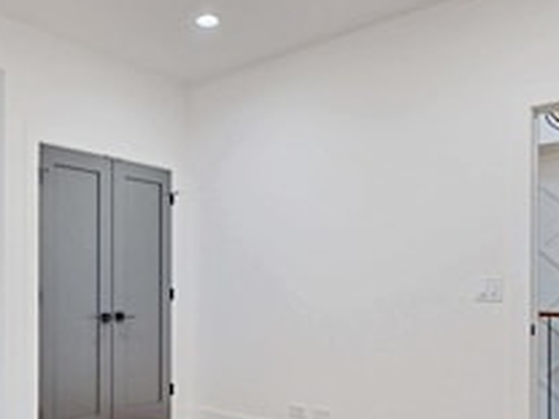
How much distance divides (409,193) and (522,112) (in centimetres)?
72

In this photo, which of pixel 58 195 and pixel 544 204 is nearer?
pixel 58 195

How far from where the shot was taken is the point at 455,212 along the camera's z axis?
3.75m

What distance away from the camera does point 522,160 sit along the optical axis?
359cm

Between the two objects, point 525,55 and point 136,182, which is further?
point 136,182

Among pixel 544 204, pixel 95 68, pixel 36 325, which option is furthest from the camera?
pixel 544 204

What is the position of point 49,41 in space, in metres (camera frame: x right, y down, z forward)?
(-1.60, -1.11, 3.87)

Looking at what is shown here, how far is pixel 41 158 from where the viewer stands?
375 centimetres

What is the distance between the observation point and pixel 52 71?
3.87 m

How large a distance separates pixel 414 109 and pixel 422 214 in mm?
652

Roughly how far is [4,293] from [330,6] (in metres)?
2.68

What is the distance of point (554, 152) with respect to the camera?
22.8ft

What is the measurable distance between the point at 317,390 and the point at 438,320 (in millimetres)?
972

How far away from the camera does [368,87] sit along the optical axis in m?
4.15

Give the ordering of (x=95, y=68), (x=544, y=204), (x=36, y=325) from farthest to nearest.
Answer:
(x=544, y=204) → (x=95, y=68) → (x=36, y=325)

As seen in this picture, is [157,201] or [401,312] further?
[157,201]

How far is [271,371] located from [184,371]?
826 millimetres

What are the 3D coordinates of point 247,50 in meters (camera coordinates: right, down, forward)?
(-0.32, -1.11, 4.44)

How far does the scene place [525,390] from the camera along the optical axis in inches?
134

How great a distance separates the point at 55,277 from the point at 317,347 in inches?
74.4

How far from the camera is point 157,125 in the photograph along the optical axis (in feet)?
15.6

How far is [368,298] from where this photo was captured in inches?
157

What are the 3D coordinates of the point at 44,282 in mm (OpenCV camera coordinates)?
(-1621, 500, 3676)
